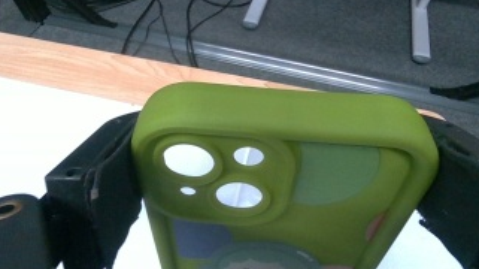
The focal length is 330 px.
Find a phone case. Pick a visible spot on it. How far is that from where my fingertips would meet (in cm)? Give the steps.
Where the fingertips would meet: at (266, 131), depth ~ 11.2 cm
Phone case: at (287, 174), depth ~ 7.6 cm
Ahead = object depth - fingertip depth = 7.6 - 11.2 = -3.6 cm
Right of the fingertips ~ 0.2 cm
Down from the fingertips ~ 0.8 cm
Total distance = sqrt(ahead**2 + right**2 + down**2) = sqrt((-3.6)**2 + 0.2**2 + 0.8**2) = 3.7 cm
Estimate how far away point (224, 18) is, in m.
1.528
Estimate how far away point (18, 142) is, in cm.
37.1
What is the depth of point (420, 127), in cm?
7.3
